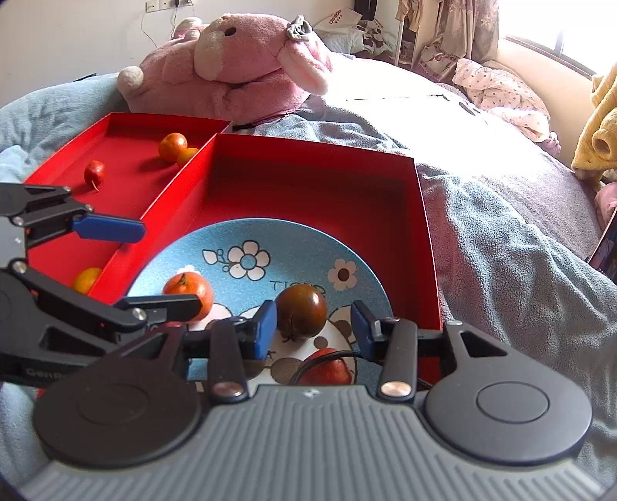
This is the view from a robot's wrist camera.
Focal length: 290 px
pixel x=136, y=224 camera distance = 18 cm.
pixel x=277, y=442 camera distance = 4 cm.
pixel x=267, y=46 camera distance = 37 cm.
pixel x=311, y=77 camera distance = 41 cm.
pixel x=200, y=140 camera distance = 36 cm.
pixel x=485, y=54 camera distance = 141 cm.
